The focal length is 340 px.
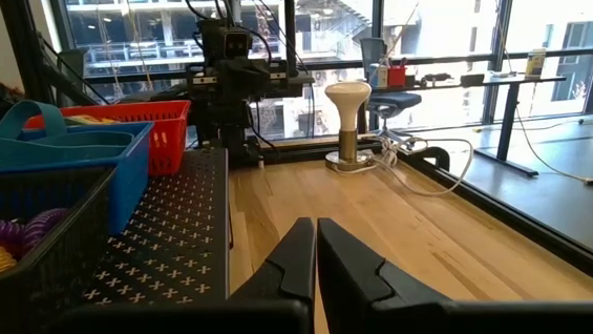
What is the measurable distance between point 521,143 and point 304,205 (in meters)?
3.930

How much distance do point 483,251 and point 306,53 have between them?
10.927 ft

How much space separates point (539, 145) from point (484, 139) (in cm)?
61.0

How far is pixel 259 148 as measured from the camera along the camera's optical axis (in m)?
0.765

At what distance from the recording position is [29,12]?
23.72 inches

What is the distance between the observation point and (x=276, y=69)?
61.9cm

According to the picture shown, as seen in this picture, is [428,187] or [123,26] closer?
[428,187]

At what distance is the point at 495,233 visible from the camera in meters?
0.466

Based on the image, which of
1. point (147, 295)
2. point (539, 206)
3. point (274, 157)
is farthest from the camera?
point (539, 206)

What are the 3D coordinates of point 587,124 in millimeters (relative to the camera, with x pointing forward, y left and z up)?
(4067, -3428, 501)

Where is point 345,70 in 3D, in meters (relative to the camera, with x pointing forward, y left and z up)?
(3.571, -0.512, 1.000)

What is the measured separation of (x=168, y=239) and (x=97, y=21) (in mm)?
3674

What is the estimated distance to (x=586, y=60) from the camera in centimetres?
383.6

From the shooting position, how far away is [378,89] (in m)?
2.673

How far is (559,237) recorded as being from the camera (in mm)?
435

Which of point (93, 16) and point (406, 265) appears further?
point (93, 16)

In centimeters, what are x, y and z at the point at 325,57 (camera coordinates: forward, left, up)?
(352.4, -30.1, 112.8)

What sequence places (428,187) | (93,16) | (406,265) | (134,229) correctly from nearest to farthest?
(134,229)
(406,265)
(428,187)
(93,16)

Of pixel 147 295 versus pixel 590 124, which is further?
pixel 590 124

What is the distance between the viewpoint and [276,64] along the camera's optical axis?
62.6 cm

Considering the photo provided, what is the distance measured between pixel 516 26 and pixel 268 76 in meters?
4.130

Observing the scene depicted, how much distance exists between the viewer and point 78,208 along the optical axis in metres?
0.150

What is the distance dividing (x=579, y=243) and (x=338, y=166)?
15.99 inches
